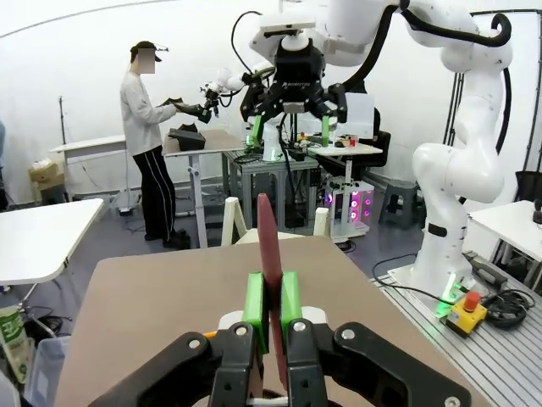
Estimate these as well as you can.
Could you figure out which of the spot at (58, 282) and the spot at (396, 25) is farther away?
spot at (396, 25)
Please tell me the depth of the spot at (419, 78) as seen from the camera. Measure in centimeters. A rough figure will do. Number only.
297
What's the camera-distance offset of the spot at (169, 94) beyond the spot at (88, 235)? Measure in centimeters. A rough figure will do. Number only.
65
